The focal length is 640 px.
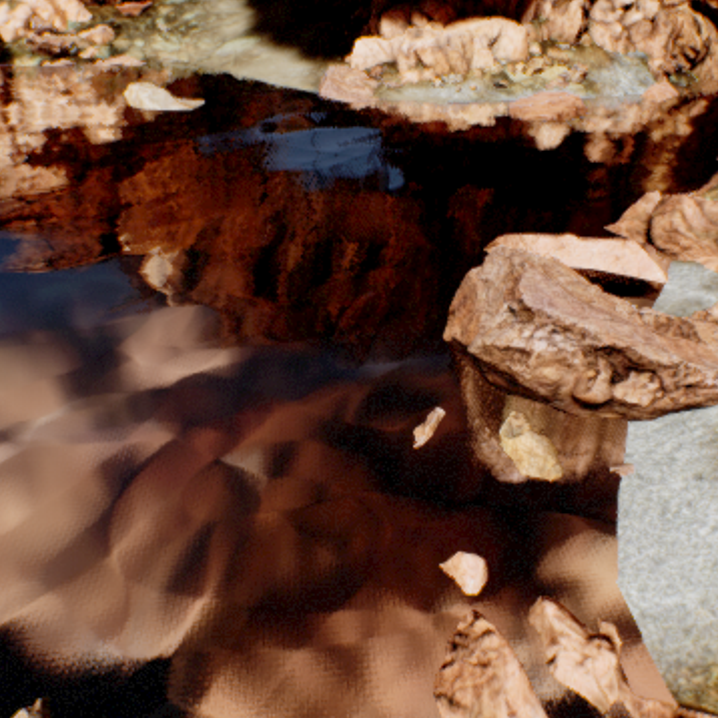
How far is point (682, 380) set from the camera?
10.8 meters

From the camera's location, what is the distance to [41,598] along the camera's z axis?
8961 millimetres

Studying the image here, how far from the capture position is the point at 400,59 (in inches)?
1456

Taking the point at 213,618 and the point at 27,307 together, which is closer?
the point at 213,618

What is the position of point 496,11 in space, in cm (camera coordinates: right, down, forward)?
(861, -2159, 3828)

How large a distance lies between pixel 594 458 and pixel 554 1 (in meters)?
36.8

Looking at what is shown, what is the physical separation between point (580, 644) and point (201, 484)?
239 inches

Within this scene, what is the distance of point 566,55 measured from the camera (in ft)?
125

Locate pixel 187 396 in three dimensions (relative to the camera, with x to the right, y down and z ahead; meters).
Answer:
(-3.18, 0.67, 12.49)

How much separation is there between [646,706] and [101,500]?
8.10 metres

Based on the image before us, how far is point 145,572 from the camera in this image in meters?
9.23

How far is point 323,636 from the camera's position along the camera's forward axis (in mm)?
8305

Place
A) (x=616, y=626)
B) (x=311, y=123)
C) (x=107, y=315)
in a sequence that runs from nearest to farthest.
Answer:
(x=616, y=626)
(x=107, y=315)
(x=311, y=123)

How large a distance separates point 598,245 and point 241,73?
31.7 metres

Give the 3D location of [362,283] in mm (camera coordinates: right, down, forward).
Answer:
(143, -1957, 16448)

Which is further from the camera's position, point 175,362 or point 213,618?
point 175,362

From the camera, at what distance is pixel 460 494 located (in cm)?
1023

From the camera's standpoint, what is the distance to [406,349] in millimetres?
13798

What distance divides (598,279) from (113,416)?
12.0 metres

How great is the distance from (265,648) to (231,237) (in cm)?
1320

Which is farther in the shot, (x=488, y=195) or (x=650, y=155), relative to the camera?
(x=650, y=155)

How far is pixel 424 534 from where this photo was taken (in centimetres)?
959

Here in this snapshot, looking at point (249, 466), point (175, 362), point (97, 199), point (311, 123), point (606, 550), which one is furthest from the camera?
point (311, 123)
